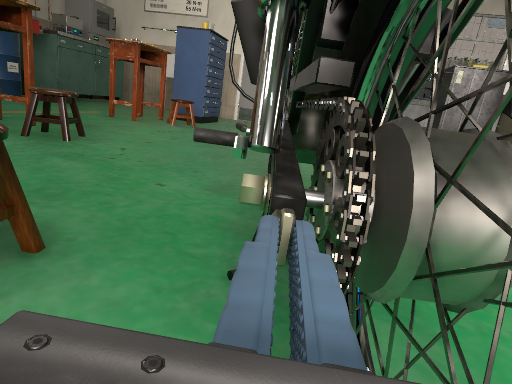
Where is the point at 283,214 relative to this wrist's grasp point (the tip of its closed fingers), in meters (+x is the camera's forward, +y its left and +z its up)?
(-0.012, 0.001, 0.014)

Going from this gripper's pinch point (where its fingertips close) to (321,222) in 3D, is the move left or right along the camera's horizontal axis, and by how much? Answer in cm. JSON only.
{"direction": "right", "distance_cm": 3.5}

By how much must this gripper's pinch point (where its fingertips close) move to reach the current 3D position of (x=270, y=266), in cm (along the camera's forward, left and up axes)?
(-6.7, 1.1, -0.4)

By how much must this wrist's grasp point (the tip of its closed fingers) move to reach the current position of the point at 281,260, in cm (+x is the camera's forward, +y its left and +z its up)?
(-0.6, 0.2, -1.4)

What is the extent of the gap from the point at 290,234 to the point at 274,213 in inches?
1.05

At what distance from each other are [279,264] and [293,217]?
3.1 centimetres

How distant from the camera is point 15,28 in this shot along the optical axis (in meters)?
2.013

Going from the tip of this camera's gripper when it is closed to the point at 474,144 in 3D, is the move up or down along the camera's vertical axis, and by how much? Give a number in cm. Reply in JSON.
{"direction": "up", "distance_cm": 5.4}

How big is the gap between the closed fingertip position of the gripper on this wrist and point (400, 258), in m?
0.079

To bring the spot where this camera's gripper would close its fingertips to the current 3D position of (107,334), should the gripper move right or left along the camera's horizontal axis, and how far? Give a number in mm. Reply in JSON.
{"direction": "left", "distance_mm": 50}

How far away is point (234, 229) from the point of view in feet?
3.261

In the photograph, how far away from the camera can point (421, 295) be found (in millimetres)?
243

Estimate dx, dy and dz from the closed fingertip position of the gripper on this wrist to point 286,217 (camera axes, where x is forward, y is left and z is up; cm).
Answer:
(-1.3, 0.0, 1.2)

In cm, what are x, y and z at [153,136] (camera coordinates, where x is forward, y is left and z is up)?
(256.2, 78.5, 42.5)

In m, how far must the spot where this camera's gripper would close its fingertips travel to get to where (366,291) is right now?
0.105

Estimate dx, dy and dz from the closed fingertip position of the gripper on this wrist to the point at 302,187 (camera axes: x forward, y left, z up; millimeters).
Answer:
(43, -17, 31)

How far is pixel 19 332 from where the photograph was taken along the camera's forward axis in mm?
70

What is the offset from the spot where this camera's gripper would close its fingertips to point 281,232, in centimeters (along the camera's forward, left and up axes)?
(-1.0, 0.2, 0.4)

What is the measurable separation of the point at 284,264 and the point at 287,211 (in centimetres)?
3.2

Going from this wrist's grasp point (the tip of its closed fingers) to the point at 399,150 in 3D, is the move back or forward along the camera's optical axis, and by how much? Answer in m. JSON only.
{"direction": "forward", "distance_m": 0.030}
